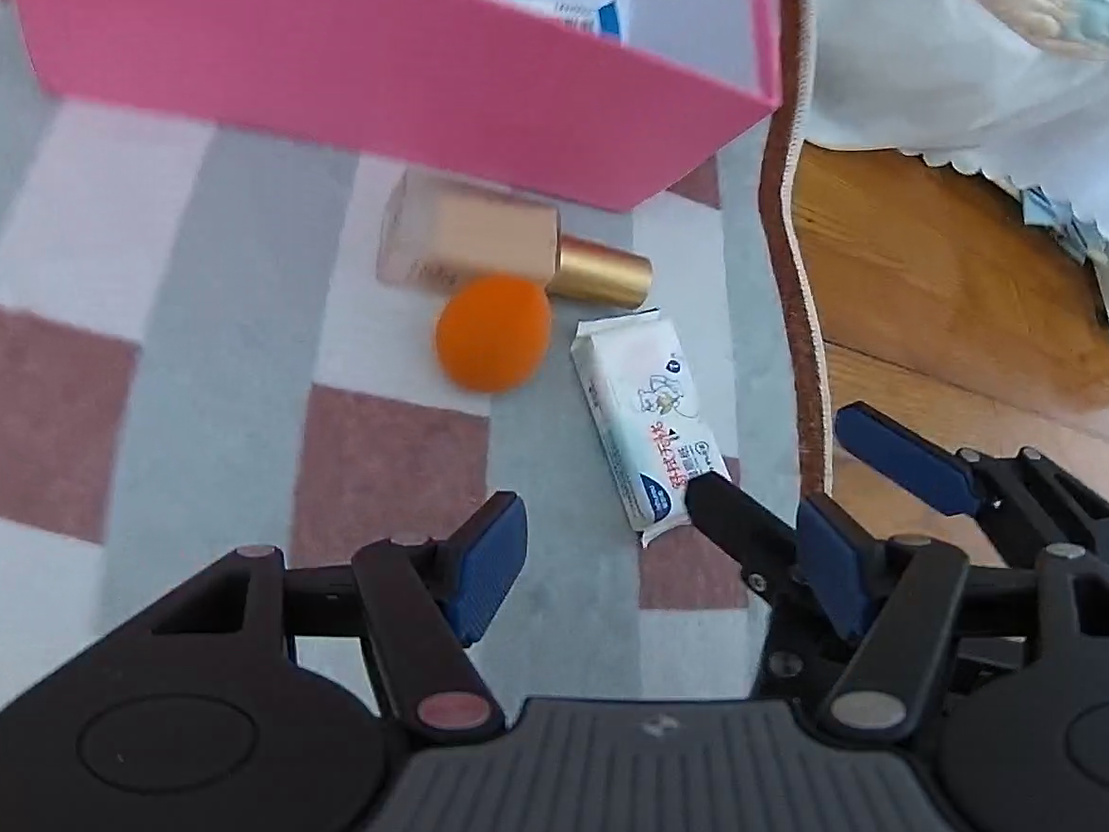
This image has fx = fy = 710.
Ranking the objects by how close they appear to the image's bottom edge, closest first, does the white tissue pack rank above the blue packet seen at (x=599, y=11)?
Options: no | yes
yes
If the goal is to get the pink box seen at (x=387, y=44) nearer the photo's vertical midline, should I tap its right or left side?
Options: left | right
left
